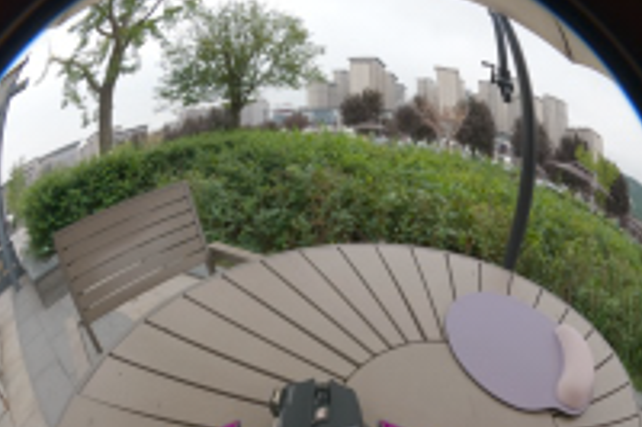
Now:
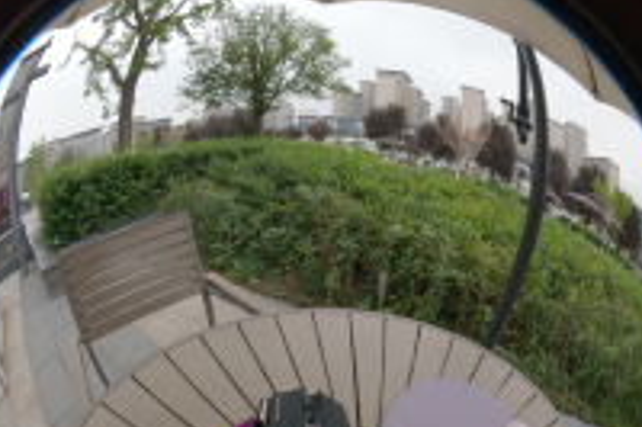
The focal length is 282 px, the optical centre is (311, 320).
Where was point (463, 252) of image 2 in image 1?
[460, 213]
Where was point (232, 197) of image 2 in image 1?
[221, 184]
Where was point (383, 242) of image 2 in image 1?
[380, 210]
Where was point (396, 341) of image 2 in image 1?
[429, 267]
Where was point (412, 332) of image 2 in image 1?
[441, 259]
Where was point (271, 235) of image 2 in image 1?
[264, 217]
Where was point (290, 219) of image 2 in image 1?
[282, 199]
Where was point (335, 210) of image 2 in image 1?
[327, 185]
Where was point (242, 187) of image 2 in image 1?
[229, 175]
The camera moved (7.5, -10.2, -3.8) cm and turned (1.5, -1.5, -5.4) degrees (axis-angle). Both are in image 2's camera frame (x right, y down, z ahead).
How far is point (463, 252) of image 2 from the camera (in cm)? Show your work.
In image 1: (460, 213)
Lens distortion: too large to triangulate
Depth by eye ≈ 134.8 cm
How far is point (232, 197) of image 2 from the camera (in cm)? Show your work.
In image 1: (221, 184)
Lens distortion: too large to triangulate
Depth by eye ≈ 216.0 cm
